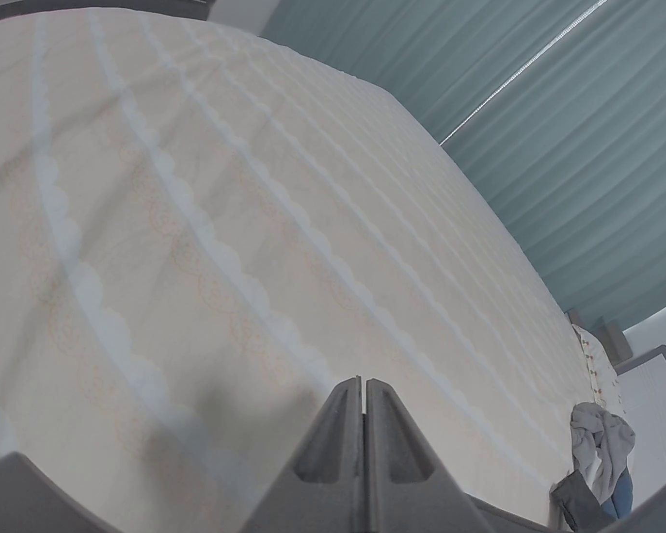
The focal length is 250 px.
From the viewpoint of this photo, the spot at pixel 223,191 is 0.178m away.
Depth comparison of the spot at pixel 376,335 and the spot at pixel 579,289: the farther is the spot at pixel 579,289.
The camera depth at the spot at pixel 539,105 is 0.892m.
Between the spot at pixel 561,224 and the spot at pixel 250,278, the one more in the foreground is the spot at pixel 250,278.
In camera coordinates, the spot at pixel 309,36 has a depth of 1.443m.
